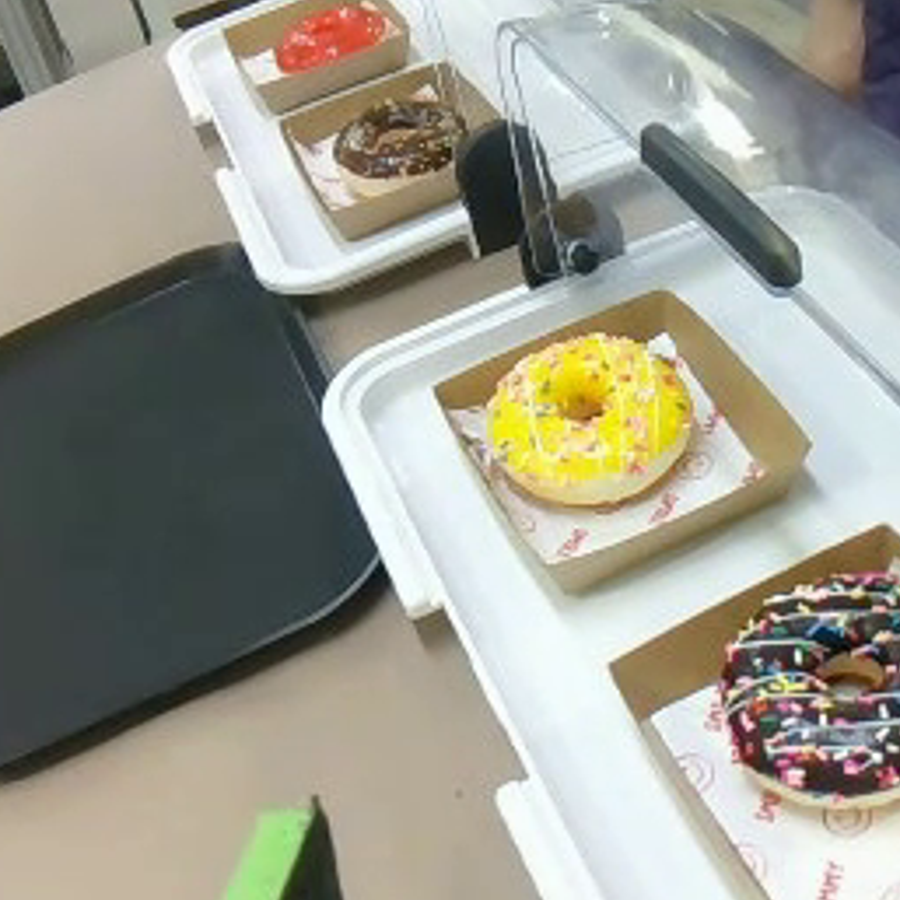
Input: Could you tell me whether the yellow donut located at 593,411 would fit into a gap 20 cm wide?
Output: yep
Input: Tell me the distance between the black tray located at 124,506 and the yellow donut located at 593,411. Give it in cm. Tell me briefly.
Output: Around 28.6 cm, point to point.
